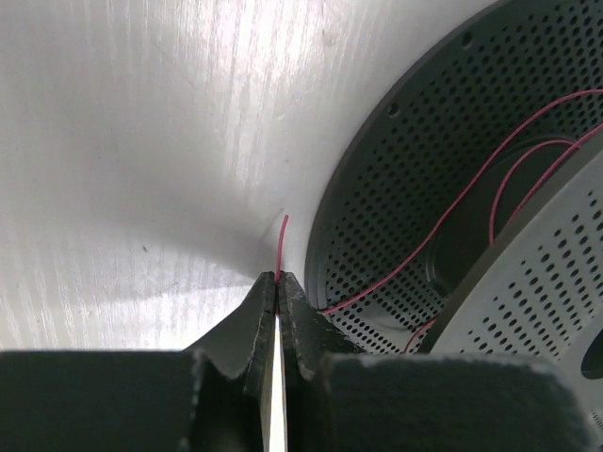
Estimate depth: the spool seen at (445, 113). [cm] Roughly is fine.
14 cm
Depth of the spot at (339, 77) from the viewer? [cm] Roughly is fine.
13 cm
Please estimate how far the spot at (542, 72) lies from the spool seen at (445, 113). [cm] Roughly is fine.
4 cm
Please give distance of the spot at (32, 138) from the spot at (542, 35). [cm] Roughly is fine.
16 cm
